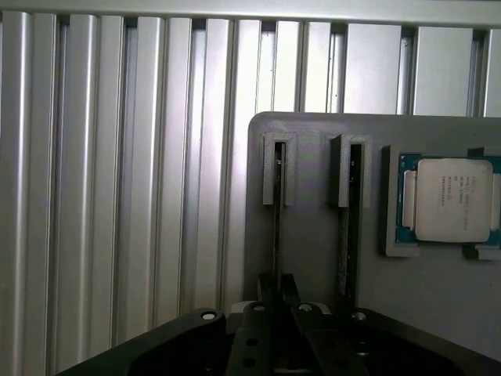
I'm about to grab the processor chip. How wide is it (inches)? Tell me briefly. About 1.5 inches across.
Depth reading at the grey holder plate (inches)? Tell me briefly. 6.7 inches from the camera.
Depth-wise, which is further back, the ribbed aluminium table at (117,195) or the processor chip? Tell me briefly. The ribbed aluminium table, it's more distant.
